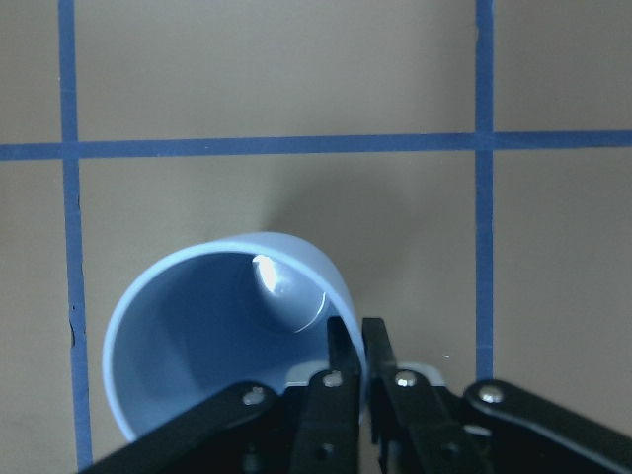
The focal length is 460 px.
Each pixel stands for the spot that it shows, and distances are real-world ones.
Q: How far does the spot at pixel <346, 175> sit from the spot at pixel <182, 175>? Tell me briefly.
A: My estimate is 95 millimeters.
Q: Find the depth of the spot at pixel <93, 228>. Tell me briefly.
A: I'd estimate 272 millimeters.
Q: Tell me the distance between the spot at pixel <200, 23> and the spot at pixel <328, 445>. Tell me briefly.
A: It comes to 247 millimeters.
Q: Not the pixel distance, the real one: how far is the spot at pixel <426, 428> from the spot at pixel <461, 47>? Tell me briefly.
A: Estimated: 225 millimeters.
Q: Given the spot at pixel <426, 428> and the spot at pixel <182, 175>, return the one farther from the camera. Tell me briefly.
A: It would be the spot at pixel <182, 175>.
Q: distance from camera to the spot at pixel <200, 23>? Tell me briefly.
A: 262 millimeters, roughly.
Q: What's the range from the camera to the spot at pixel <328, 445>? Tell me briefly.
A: The spot at pixel <328, 445> sits about 87 millimeters away.
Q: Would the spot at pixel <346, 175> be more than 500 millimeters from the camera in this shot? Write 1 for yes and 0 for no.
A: 0
